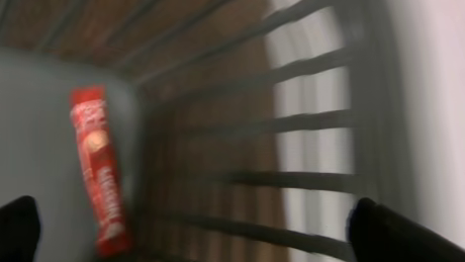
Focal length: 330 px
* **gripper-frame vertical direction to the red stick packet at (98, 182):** down
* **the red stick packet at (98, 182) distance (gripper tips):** 22.5 cm
